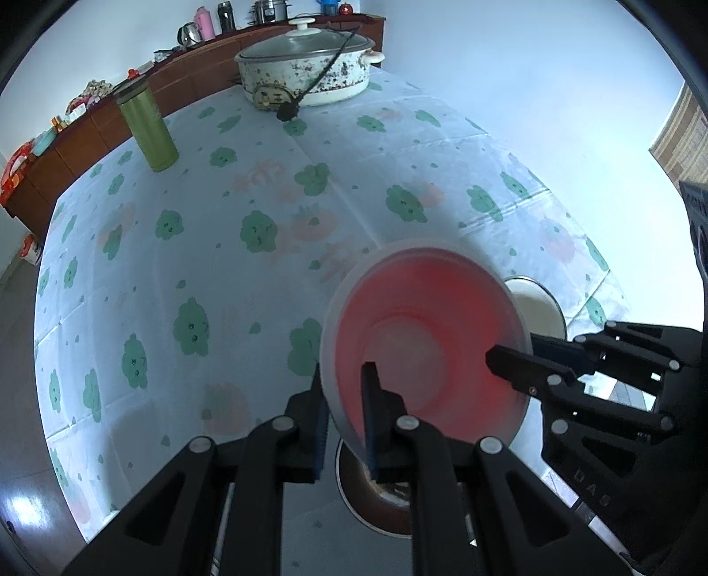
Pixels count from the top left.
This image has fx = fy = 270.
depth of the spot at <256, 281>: 278 millimetres.
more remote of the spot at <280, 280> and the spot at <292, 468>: The spot at <280, 280>.
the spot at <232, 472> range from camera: 65 millimetres.
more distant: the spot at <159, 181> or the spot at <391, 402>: The spot at <159, 181>.
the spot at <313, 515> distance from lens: 191 millimetres.
